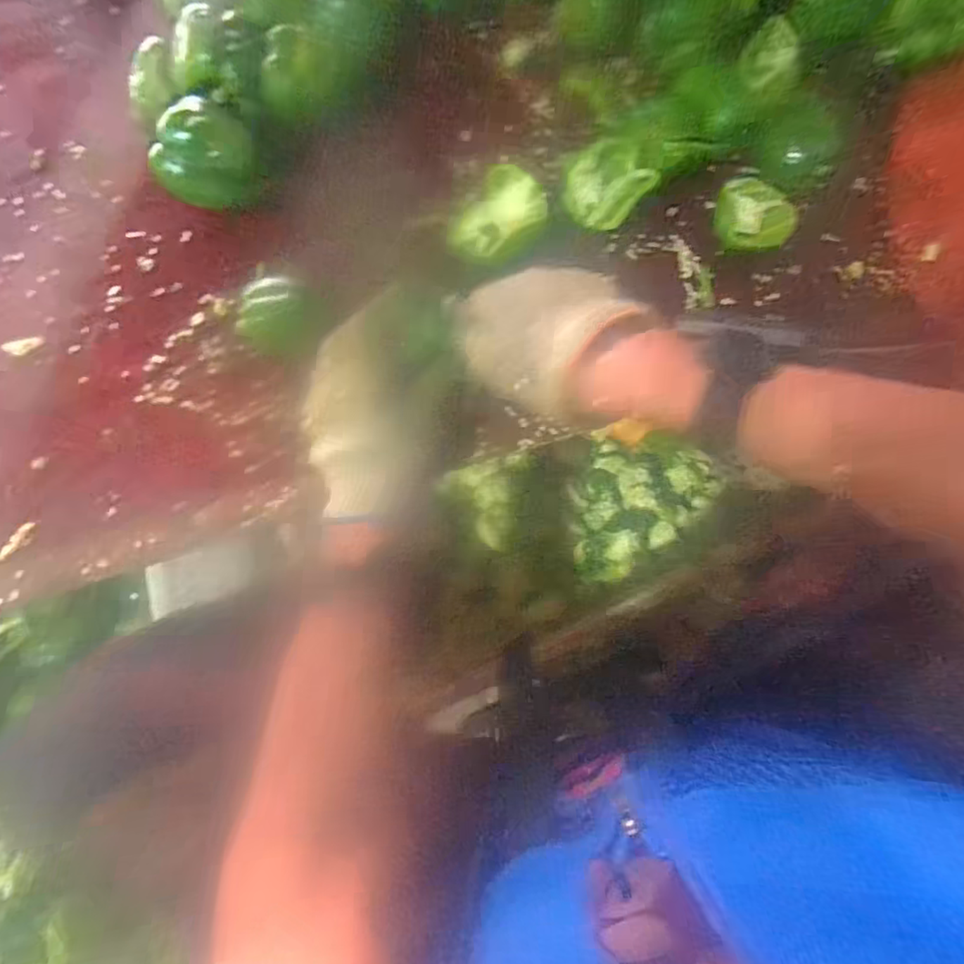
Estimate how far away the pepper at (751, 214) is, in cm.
48.2
